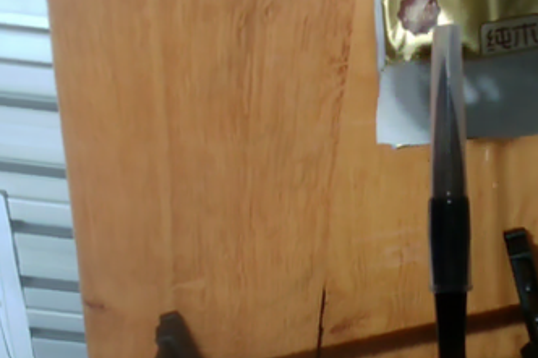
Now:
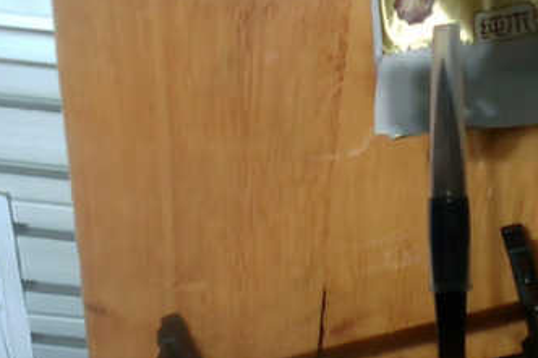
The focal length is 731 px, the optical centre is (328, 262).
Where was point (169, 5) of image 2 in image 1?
[167, 5]
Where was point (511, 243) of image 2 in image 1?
[513, 249]
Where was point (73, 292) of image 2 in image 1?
[71, 288]
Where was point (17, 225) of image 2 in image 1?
[14, 223]
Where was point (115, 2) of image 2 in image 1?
[112, 1]
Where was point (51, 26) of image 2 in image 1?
[47, 25]
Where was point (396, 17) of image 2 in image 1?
[400, 26]
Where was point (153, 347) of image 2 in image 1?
[151, 344]
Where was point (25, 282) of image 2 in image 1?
[23, 278]
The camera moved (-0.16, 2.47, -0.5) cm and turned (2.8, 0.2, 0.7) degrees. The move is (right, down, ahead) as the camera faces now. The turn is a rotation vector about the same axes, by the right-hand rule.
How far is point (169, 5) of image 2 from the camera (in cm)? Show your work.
Same point in image 1: (167, 5)
Lens distortion: small
With the camera's turn undone = (167, 5) rotated by (-2.8, -0.2, -0.7) degrees = (164, 46)
Parallax in y = 46 - 5 = 41 px
Pixels from centre = 46 - 262 = -216 px
Depth = (focal length · move down - pixels from centre · move ahead) / parallax = (731 · 2.47 - (-216) · (-0.5)) / 41 = (1805.57 - 108) / 41 = 1697.57 / 41 = 41.4 cm
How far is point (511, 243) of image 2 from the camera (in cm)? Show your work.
Same point in image 1: (513, 249)
Lens distortion: small
With the camera's turn undone = (513, 249) rotated by (-2.8, -0.2, -0.7) degrees = (510, 282)
Parallax in y = 282 - 243 = 39 px
Pixels from centre = 282 - 262 = 20 px
Depth = (focal length · move down - pixels from centre · move ahead) / parallax = (731 · 2.47 - 20 · (-0.5)) / 39 = (1805.57 - (-10)) / 39 = 1815.57 / 39 = 46.6 cm
